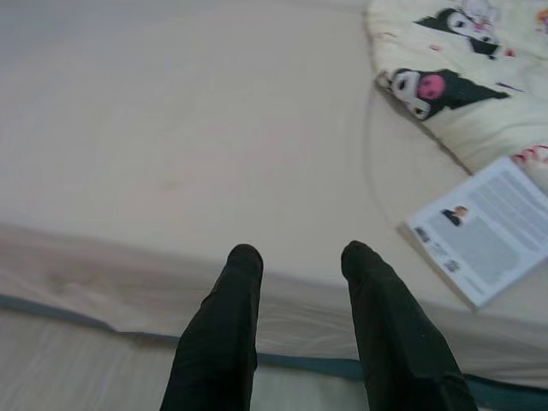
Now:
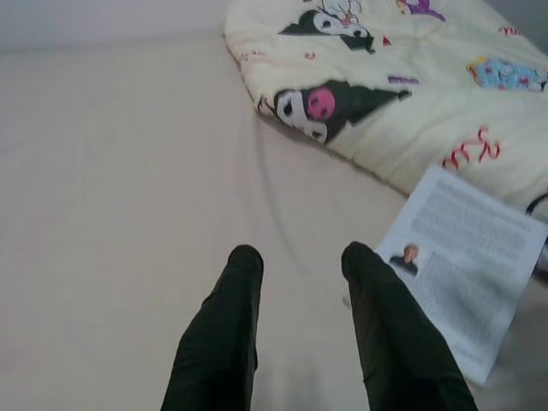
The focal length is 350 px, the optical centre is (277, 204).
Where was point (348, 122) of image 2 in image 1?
[446, 107]
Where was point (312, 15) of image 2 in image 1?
[449, 13]
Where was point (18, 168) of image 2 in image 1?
[190, 73]
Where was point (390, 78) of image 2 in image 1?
[498, 83]
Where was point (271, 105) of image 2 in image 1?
[389, 79]
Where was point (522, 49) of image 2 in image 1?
out of view
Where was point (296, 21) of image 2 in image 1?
[434, 16]
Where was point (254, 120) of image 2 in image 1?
[370, 89]
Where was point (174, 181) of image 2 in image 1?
[297, 113]
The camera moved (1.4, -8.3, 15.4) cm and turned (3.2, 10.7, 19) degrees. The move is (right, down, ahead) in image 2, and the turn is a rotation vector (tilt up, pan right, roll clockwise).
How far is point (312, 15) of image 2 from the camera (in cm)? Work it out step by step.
Same point in image 1: (449, 13)
Lens distortion: small
Corrected for the turn = (449, 13) rotated by (-3.2, -10.7, -19) degrees = (310, 15)
Parallax in x = 310 − 312 = -2 px, too small to triangulate
Estimated depth ≈ 75.5 cm
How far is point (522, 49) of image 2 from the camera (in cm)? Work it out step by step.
Same point in image 1: out of view, so can't triangulate
Estimated depth ≈ 70.8 cm
